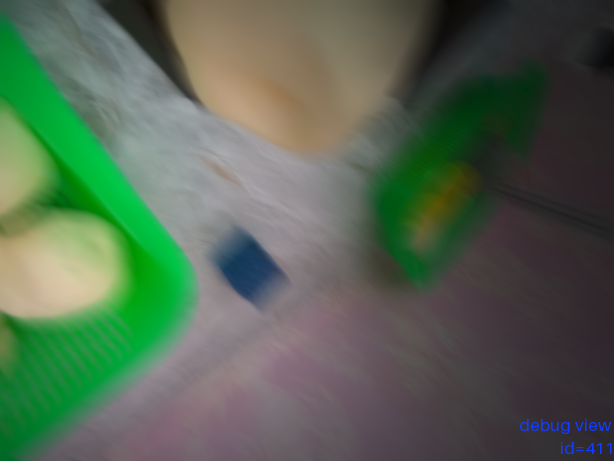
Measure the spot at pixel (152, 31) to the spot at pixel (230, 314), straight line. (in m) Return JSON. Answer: {"value_m": 0.361}
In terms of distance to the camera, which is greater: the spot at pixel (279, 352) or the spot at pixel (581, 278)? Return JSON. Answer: {"value": "spot at pixel (581, 278)"}
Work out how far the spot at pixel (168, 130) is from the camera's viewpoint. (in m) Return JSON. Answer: {"value_m": 0.229}
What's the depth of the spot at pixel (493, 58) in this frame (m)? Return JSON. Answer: {"value_m": 0.509}
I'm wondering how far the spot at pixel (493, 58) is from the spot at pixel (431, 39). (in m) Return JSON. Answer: {"value_m": 0.611}
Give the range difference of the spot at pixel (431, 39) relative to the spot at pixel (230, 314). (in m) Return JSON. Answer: {"value_m": -0.310}
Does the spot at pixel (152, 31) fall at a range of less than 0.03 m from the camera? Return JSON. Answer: {"value": false}
